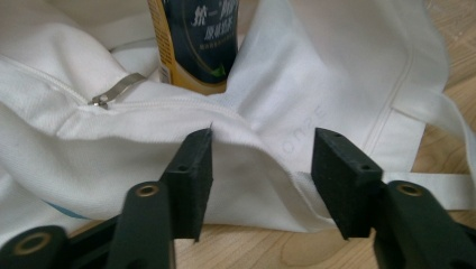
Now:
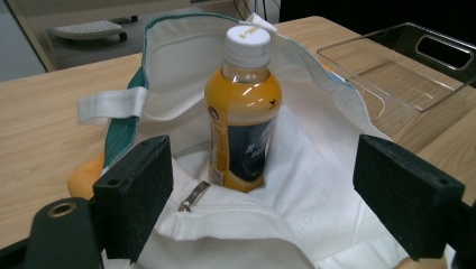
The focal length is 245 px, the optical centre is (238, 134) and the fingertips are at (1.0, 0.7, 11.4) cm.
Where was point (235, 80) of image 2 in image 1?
out of view
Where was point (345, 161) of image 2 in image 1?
[356, 77]
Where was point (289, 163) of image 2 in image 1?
[268, 61]
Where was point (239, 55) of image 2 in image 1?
out of view
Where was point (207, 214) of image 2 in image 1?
[128, 111]
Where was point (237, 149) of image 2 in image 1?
[179, 17]
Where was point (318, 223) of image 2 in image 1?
[302, 153]
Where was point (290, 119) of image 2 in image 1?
[281, 1]
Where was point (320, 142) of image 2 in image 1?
[324, 47]
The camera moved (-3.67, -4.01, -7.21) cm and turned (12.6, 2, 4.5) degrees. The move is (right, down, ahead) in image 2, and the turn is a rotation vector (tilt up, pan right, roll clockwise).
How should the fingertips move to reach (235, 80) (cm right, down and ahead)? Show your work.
Same point in image 1: out of view, so can't triangulate
Depth ≈ 16.7 cm
Right of the camera = (x - centre x) * depth / focal length = (235 - 238) * 16.7 / 245 = -0.2 cm
Down from the camera = (y - centre y) * depth / focal length = (80 - 134) * 16.7 / 245 = -3.7 cm
Offset = (right, down, depth) - fingertips = (-0.2, -3.7, 16.7) - (1.0, 0.7, 11.4) = (-1.2, -4.4, 5.3) cm
Between the fingers? no
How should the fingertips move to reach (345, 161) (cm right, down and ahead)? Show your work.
Same point in image 1: (356, 77)
Lens distortion: small
Without the rotation = (356, 77) rotated by (-12.6, -2, -4.5) degrees = (340, 124)
Shift in y = 124 - 161 = -37 px
Pixels from centre = 124 - 134 = -10 px
Depth = (focal length * move down - pixels from centre * move ahead) / shift = (245 * (-4.01) - (-10) * (-7.21)) / (-37) = (-982.45 - 72.1) / (-37) = -1054.55 / (-37) = 28.5 cm
Right of the camera = (x - centre x) * depth / focal length = (345 - 238) * 28.5 / 245 = 12.4 cm
Down from the camera = (y - centre y) * depth / focal length = (161 - 134) * 28.5 / 245 = 3.1 cm
Offset = (right, down, depth) - fingertips = (12.4, 3.1, 28.5) - (1.0, 0.7, 11.4) = (11.4, 2.4, 17.1) cm
Between the fingers? no
